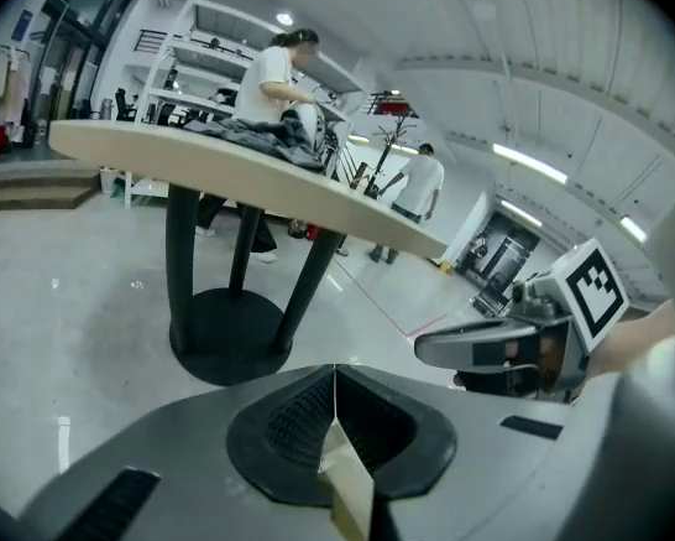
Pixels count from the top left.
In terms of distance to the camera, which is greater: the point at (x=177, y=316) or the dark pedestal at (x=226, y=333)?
The dark pedestal at (x=226, y=333)
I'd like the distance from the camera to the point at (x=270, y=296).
Approximately 1.085 meters
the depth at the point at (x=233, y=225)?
Approximately 1.608 meters
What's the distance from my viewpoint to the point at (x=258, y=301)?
Approximately 0.995 meters
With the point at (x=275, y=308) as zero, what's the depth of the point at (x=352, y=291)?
Approximately 0.590 meters
